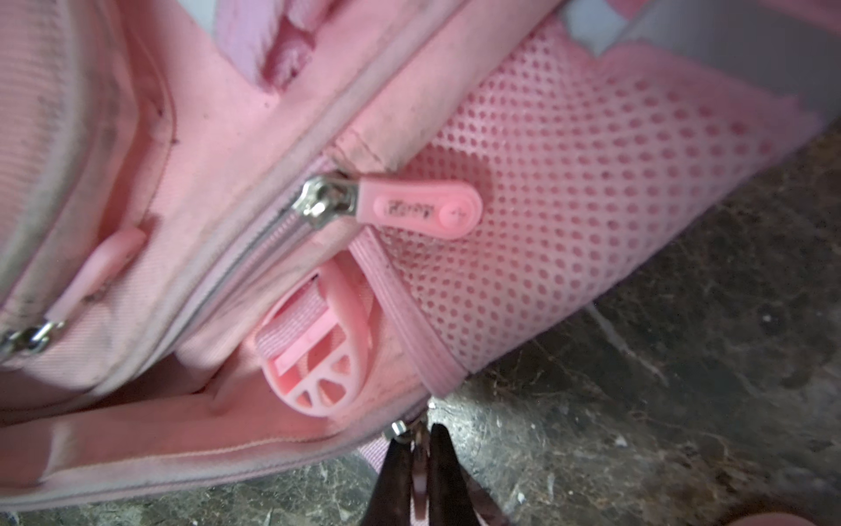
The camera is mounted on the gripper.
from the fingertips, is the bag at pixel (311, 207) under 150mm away Yes
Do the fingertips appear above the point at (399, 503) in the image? Yes
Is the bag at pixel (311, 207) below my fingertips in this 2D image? No
